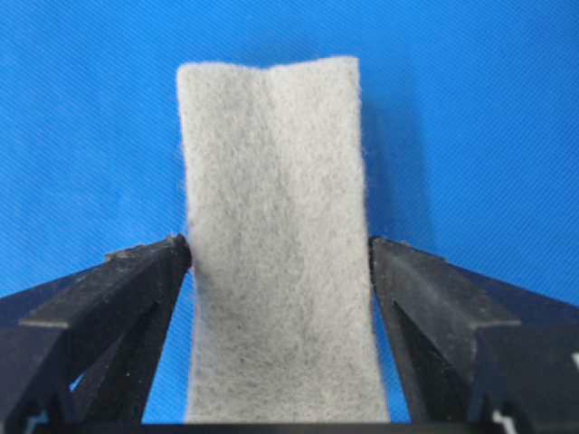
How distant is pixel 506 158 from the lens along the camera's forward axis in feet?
0.624

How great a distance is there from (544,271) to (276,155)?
93 mm

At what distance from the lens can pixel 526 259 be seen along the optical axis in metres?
0.186

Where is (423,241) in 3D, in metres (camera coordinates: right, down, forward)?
(0.043, 0.005, 0.184)

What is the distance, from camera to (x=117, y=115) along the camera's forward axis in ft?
0.613

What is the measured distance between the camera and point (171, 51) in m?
0.190

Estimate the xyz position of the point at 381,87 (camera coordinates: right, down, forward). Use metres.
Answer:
(0.031, -0.045, 0.191)

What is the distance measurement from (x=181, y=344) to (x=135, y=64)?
9.1 cm

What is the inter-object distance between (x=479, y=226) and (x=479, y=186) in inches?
0.51

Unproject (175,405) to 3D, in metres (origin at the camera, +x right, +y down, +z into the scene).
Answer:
(-0.034, 0.056, 0.182)

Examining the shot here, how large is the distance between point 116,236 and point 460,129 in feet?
0.377

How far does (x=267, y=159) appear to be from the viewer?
165mm

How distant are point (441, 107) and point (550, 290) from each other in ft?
0.222

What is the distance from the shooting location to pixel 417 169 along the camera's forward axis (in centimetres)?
18.8

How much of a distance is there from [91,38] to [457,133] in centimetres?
12.2

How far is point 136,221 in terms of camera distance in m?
0.182

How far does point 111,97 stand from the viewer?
18.8cm

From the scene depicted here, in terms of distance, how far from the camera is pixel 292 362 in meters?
0.164
